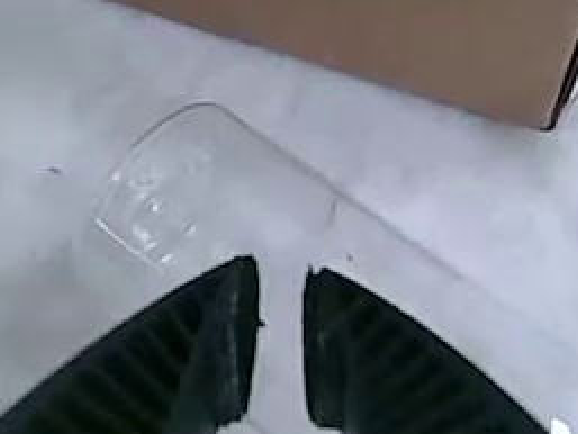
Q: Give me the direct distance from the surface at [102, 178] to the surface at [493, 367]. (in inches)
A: Approximately 3.7 in
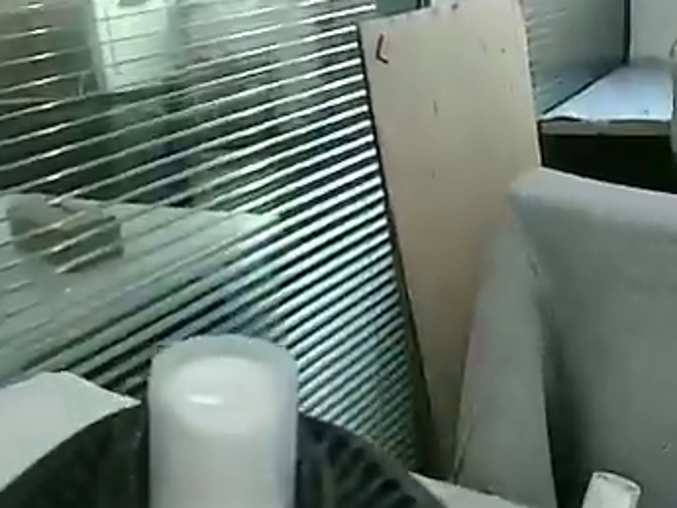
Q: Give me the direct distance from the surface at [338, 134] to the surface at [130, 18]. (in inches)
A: Approximately 13.2 in
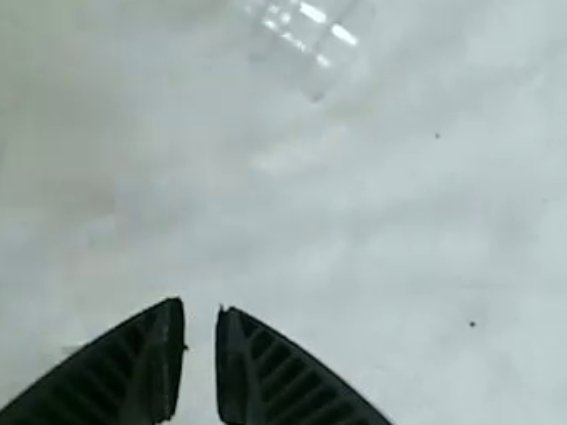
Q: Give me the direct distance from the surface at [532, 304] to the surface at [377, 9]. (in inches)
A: Approximately 2.6 in
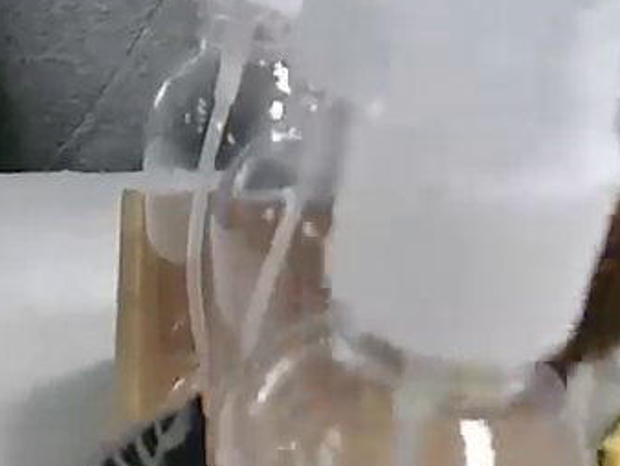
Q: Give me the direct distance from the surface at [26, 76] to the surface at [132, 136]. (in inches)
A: Approximately 2.0 in
